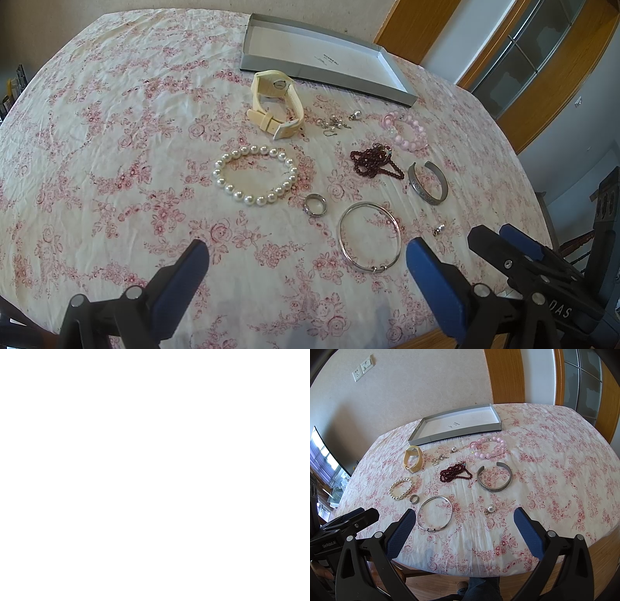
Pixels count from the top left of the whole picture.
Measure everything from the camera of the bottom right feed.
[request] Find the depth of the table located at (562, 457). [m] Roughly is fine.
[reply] About 0.21 meters.
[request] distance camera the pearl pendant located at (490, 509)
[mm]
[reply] About 183 millimeters.
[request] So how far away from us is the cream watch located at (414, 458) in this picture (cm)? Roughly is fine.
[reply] About 33 centimeters.
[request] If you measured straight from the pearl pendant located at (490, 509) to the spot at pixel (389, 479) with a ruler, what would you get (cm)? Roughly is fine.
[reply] About 28 centimeters.
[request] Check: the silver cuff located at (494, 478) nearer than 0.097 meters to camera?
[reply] Nope.
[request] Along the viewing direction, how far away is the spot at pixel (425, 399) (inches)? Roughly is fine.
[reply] About 19 inches.
